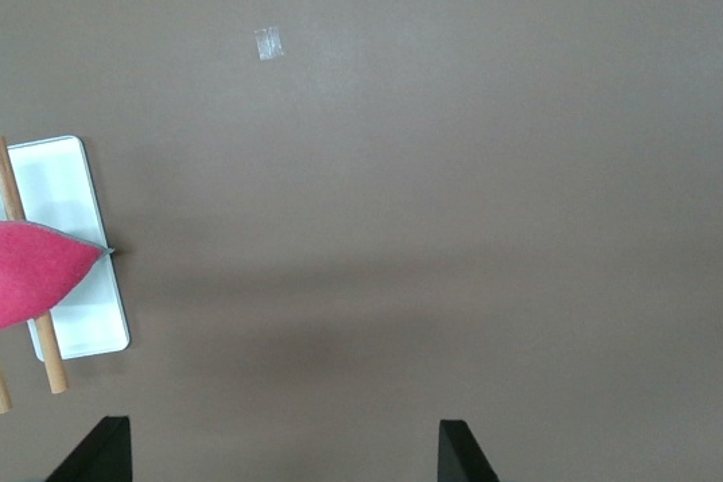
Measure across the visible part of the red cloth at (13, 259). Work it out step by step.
Real size: about 9.1 cm
Edge pixels: (10, 324), (15, 221)
Apparent size = sqrt((15 - 10)^2 + (324 - 221)^2) = 103 px
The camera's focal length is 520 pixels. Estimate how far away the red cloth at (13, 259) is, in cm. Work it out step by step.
Depth = focal length * real size / apparent size = 520 * 9.1 / 103 = 45.9 cm
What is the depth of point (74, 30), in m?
0.54
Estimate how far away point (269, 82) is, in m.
0.54
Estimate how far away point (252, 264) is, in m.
0.57
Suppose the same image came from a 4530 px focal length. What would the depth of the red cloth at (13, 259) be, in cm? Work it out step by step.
Depth = focal length * real size / apparent size = 4530 * 9.1 / 103 = 400.2 cm
